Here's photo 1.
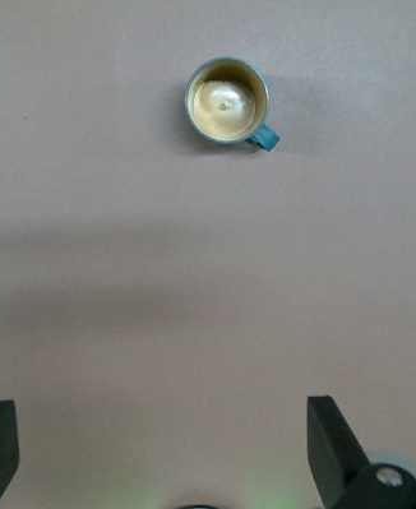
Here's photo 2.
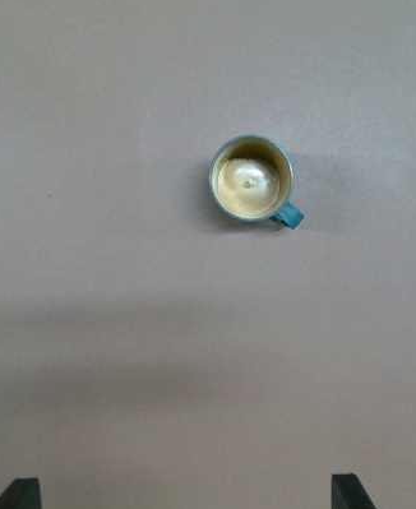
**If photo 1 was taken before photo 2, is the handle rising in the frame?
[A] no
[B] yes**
[A] no

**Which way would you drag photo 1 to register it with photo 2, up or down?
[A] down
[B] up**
[A] down

